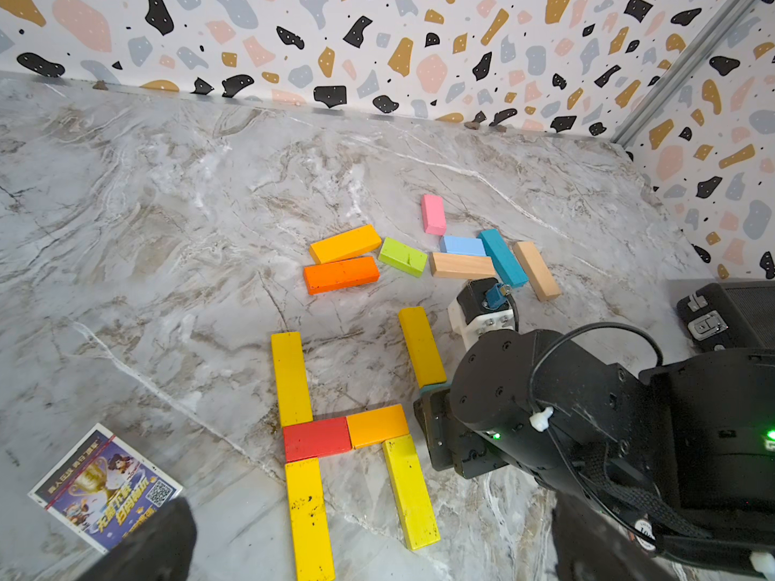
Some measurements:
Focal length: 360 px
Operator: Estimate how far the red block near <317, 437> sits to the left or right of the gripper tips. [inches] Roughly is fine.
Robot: 2 in to the left
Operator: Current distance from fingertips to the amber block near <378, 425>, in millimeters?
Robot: 265 mm
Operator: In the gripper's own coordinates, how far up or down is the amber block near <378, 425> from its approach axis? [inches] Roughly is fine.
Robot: 7 in down
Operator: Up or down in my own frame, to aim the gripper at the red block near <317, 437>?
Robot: Down
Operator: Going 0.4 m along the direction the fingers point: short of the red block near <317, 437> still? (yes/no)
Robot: No
